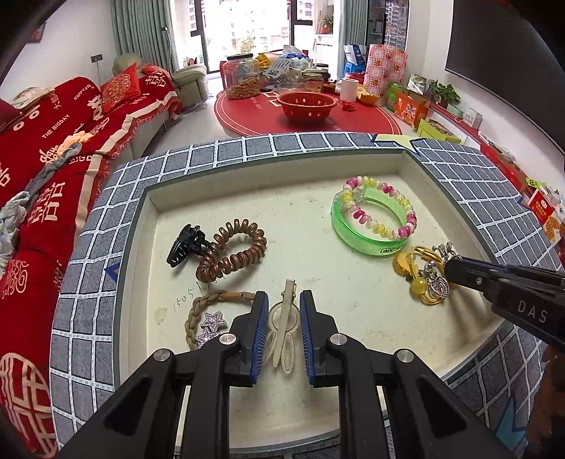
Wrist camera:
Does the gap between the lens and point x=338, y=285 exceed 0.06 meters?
yes
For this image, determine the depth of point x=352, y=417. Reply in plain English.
Along the camera's viewing axis, point x=352, y=417 is 0.042 meters out.
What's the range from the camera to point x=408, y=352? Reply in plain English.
Seen from the camera, point x=408, y=352 lies at a depth of 0.063 meters.
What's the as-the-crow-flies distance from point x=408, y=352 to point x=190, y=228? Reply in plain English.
The real-world distance between point x=408, y=352 and point x=190, y=228 is approximately 0.167 meters.
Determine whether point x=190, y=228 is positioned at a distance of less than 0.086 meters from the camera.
no
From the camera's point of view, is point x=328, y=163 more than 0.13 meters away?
yes
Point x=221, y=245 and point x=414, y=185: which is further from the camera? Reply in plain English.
Looking at point x=221, y=245 and point x=414, y=185, the one further back is point x=414, y=185.
